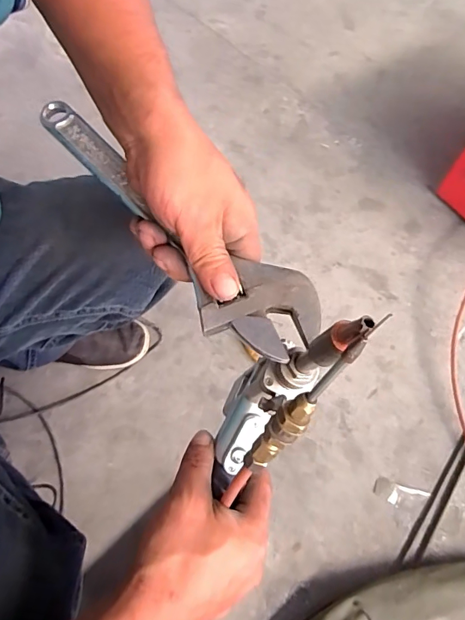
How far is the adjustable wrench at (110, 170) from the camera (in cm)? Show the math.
Edges: (41, 120), (321, 323)
Physical size across the line of sight ≈ 25.7 cm
Size in the image = √((321 − 41)² + (323 − 120)²) = 346 px
Focal length ≈ 430 px
Distance = focal length × physical size ÷ size in the image = 430 × 25.7 ÷ 346 = 31.9 cm
